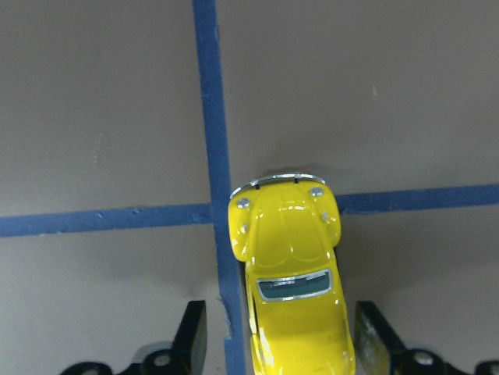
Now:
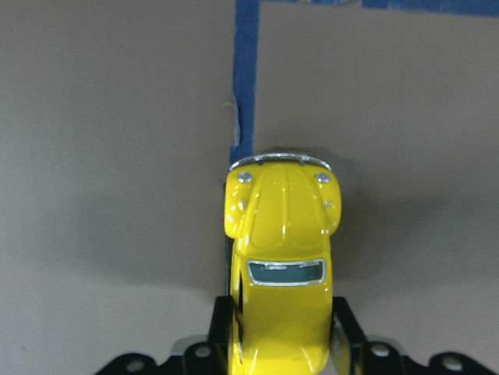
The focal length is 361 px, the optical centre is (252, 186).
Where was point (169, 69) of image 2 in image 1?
[169, 305]
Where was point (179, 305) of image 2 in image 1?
out of view
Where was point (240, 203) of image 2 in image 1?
moved
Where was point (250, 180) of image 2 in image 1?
moved
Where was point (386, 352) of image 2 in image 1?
on the gripper
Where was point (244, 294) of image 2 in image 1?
moved
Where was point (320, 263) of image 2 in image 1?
moved
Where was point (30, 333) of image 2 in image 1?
out of view
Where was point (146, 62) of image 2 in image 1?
[149, 302]
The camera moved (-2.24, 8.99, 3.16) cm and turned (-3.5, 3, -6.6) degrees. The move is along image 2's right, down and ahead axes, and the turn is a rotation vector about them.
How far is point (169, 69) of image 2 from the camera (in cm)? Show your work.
In image 1: (169, 305)
Lens distortion: small
Corrected for the turn = (169, 305) rotated by (3.5, -3, 6.6) degrees = (139, 271)
Shift in y = 271 − 69 = 202 px
Pixels from centre = 271 − 186 = 85 px
Depth = (focal length × move down − pixels from centre × move ahead) ÷ shift = (361 × 8.99 − 85 × 3.16) ÷ 202 = (3245.39 − 268.6) ÷ 202 = 2976.79 ÷ 202 = 14.7 cm
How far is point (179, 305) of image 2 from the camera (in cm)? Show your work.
In image 1: out of view, so can't triangulate
Depth by eye ≈ 16.9 cm
